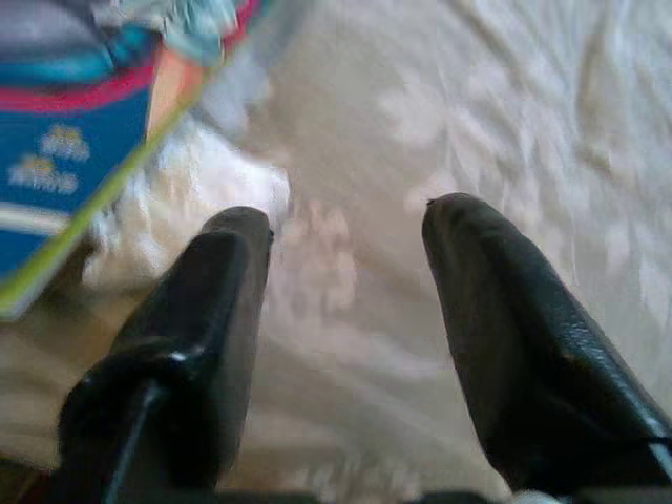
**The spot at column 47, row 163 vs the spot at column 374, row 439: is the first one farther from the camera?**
nope

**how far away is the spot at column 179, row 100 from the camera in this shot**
about 113 mm

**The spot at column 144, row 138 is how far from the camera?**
about 107 mm

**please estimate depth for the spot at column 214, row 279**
about 69 mm

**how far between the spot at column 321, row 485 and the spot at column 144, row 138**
about 119 mm

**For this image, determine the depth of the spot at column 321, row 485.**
about 139 mm

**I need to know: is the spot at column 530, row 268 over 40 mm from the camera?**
yep

